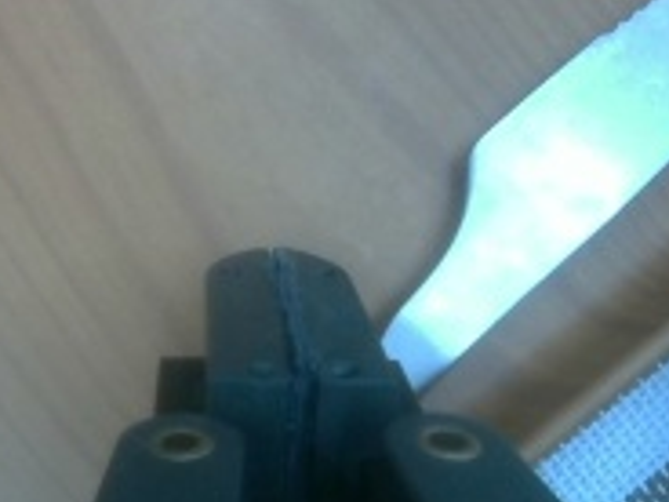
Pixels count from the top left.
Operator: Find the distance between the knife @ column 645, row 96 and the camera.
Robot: Around 12.4 centimeters.
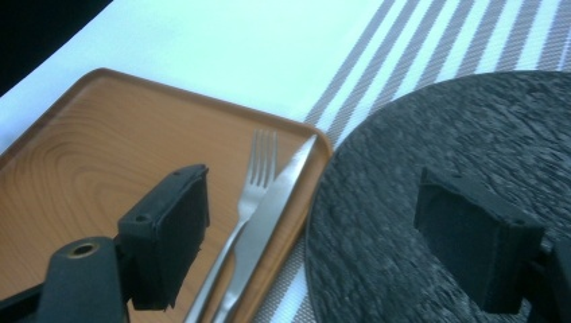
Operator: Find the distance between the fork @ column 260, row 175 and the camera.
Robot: Around 22.2 centimeters.
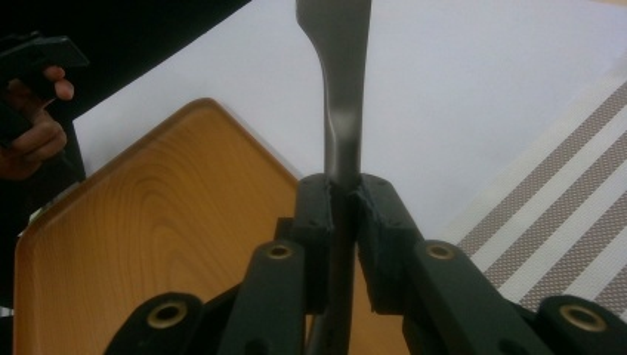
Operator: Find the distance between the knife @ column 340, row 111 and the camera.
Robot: Around 8.0 centimeters.
